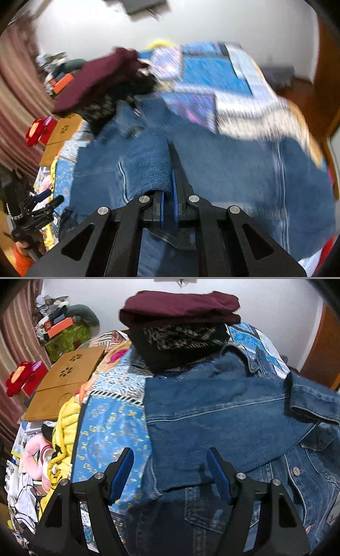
[request] What depth would a depth sensor at the camera report for the jacket at (234, 170), in millimeters? Number only.
[reply] 172
[request] depth of point (82, 64)
[millimeters] Number only.
[reply] 1142
[request] i need the depth for point (60, 186)
[millimeters] Number only.
[reply] 306
[request] Quick one: depth of point (249, 134), in millimeters? Number only.
[reply] 234
[request] Is it more than 100 mm from the camera to point (205, 101)? Return a boolean.
[reply] True
